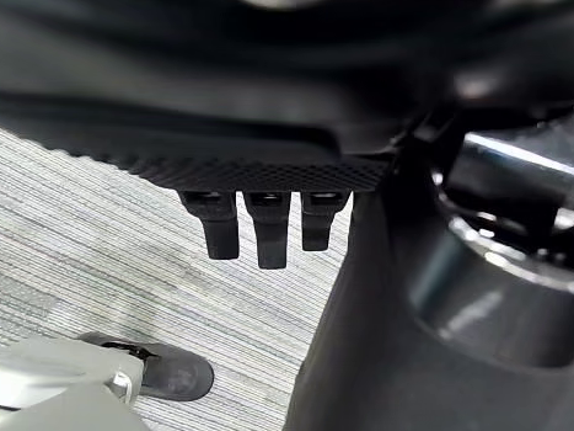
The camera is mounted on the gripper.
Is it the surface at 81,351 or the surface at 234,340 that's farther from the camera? the surface at 234,340
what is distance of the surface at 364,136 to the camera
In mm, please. 65 millimeters
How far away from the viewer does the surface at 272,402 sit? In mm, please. 614 millimeters
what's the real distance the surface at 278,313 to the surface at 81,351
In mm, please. 368 millimeters
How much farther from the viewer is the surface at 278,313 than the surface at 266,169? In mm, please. 559 millimeters
